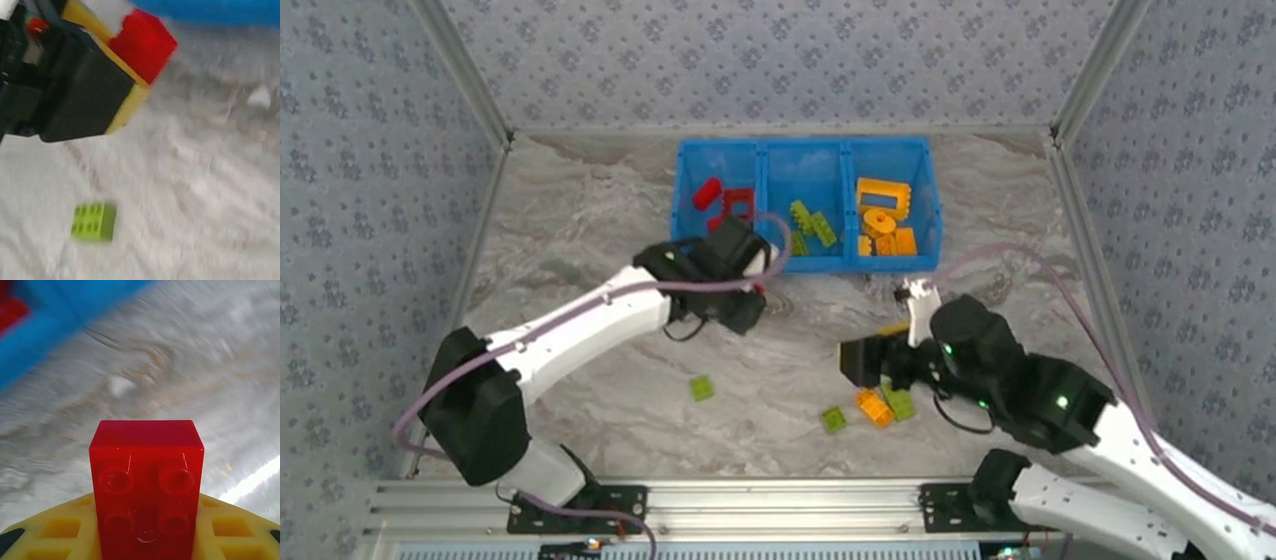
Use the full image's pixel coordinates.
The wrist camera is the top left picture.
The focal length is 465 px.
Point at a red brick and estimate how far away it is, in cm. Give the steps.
Pixel: (144, 38)
Edge pixels: (122, 22), (165, 63)
Size in pixels = sqrt((165 - 122)**2 + (63 - 22)**2) = 59 px
Actual size ~ 3.4 cm
Depth = focal length * actual size / size in pixels = 465 * 3.4 / 59 = 26.8 cm
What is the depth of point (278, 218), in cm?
34.1
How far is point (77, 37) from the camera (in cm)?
21.9
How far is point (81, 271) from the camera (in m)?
0.410
